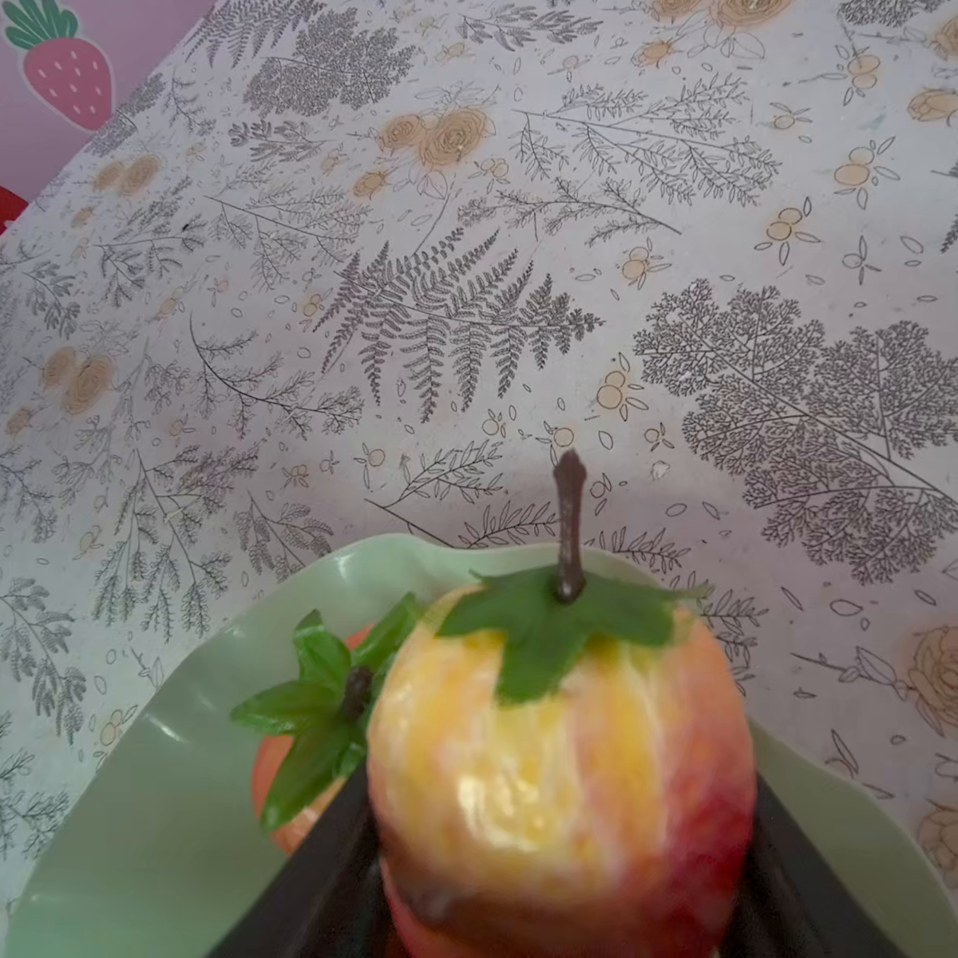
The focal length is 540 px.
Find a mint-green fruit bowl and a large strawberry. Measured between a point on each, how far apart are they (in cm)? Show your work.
Mint-green fruit bowl: pixel (158, 863), depth ≈ 15.2 cm
Large strawberry: pixel (67, 71), depth ≈ 48.6 cm
Offset across the image ≈ 55.2 cm
Depth offset = 48.6 − 15.2 = 33.4 cm
Distance = √(offset across the image² + depth offset²) = √(55.2² + 33.4²) = 64.5 cm
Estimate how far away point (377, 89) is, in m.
0.36
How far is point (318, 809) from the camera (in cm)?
10.7
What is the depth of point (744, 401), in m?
0.20
